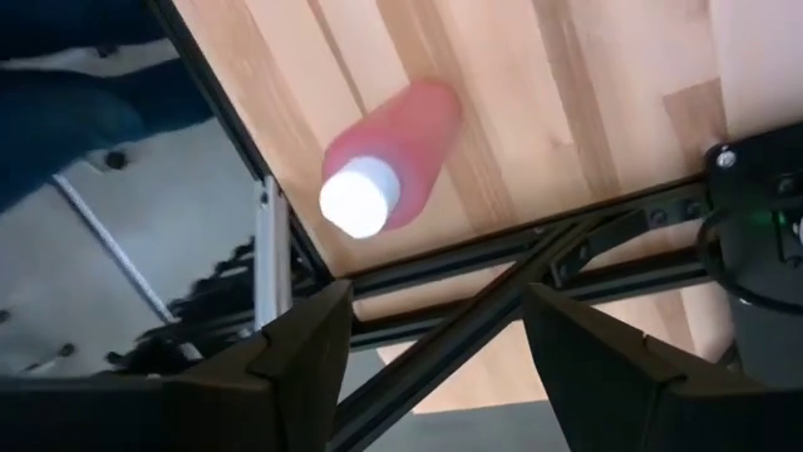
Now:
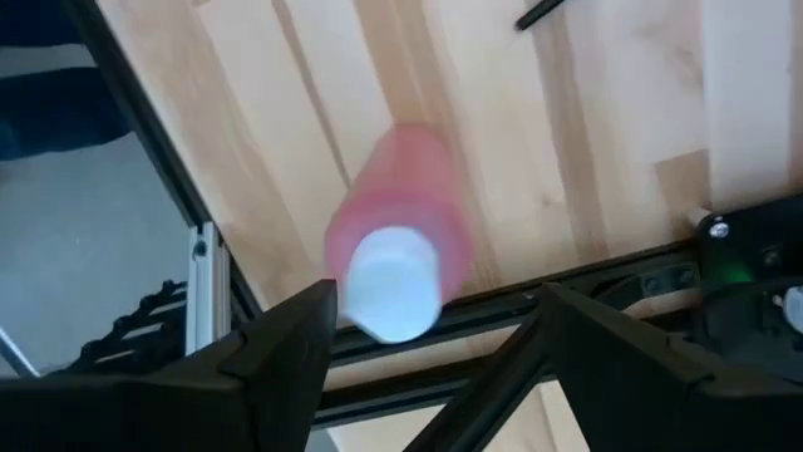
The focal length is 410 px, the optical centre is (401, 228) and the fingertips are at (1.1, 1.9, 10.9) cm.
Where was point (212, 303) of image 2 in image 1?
[273, 240]
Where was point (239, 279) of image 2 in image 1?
[296, 222]
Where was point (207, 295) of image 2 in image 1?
[270, 236]
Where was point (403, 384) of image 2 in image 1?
[421, 315]
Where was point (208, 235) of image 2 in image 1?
[269, 186]
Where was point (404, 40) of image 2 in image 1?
[411, 4]
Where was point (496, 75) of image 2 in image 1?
[495, 26]
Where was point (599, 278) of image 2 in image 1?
[604, 213]
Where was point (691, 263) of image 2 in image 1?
[700, 194]
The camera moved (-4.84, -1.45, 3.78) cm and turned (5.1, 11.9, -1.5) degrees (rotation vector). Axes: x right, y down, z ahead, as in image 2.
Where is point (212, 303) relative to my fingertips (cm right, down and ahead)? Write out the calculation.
Same point in image 1: (273, 240)
Lens distortion: small
Without the rotation = (273, 240) rotated by (-5.1, -11.9, 1.5) degrees = (169, 275)
Disparity in x = 169 − 212 = -43 px
Pixels from centre = 169 − 401 = -232 px
Depth = (focal length × move right − pixels from centre × move ahead) / disparity = (410 × (-4.84) − (-232) × 3.78) / (-43) = (-1984.4 − (-876.96)) / (-43) = -1107.44 / (-43) = 25.8 cm
Right of the camera = (x − centre x) × depth / focal length = (212 − 401) × 25.8 / 410 = -11.9 cm
Down from the camera = (y − centre y) × depth / focal length = (303 − 228) × 25.8 / 410 = 4.7 cm
From the fingertips = (right, down, depth) − fingertips = (-11.9, 4.7, 25.8) − (1.1, 1.9, 10.9) = (-13.0, 2.8, 14.9) cm
Between the fingers? no
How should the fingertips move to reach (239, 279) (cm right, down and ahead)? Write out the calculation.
Same point in image 1: (296, 222)
Lens distortion: small
Without the rotation = (296, 222) rotated by (-5.1, -11.9, 1.5) degrees = (198, 256)
Disparity in x = 198 − 239 = -41 px
Pixels from centre = 198 − 401 = -203 px
Depth = (focal length × move right − pixels from centre × move ahead) / disparity = (410 × (-4.84) − (-203) × 3.78) / (-41) = (-1984.4 − (-767.34)) / (-41) = -1217.06 / (-41) = 29.7 cm
Right of the camera = (x − centre x) × depth / focal length = (239 − 401) × 29.7 / 410 = -11.7 cm
Down from the camera = (y − centre y) × depth / focal length = (279 − 228) × 29.7 / 410 = 3.7 cm
From the fingertips = (right, down, depth) − fingertips = (-11.7, 3.7, 29.7) − (1.1, 1.9, 10.9) = (-12.8, 1.8, 18.8) cm
Between the fingers? no
